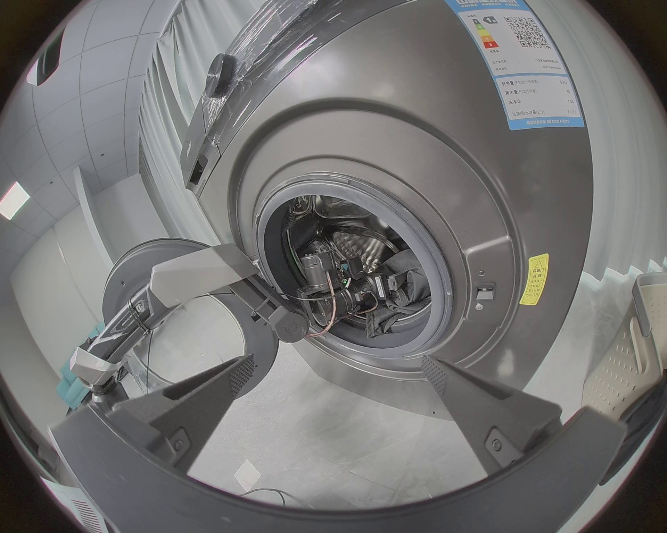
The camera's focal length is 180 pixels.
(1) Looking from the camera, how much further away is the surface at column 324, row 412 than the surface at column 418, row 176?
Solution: The distance from the camera to the surface at column 324, row 412 exceeds that to the surface at column 418, row 176 by 380 millimetres.
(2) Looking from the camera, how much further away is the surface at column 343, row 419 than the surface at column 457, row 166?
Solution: The distance from the camera to the surface at column 343, row 419 exceeds that to the surface at column 457, row 166 by 362 millimetres.
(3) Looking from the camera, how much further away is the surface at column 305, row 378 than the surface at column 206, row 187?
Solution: The distance from the camera to the surface at column 305, row 378 exceeds that to the surface at column 206, row 187 by 373 millimetres.
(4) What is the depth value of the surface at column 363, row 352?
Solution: The camera's distance to the surface at column 363, row 352 comes out to 336 millimetres.
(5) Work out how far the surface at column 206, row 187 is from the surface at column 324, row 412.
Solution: The 3D distance between the surface at column 206, row 187 and the surface at column 324, row 412 comes to 725 millimetres.
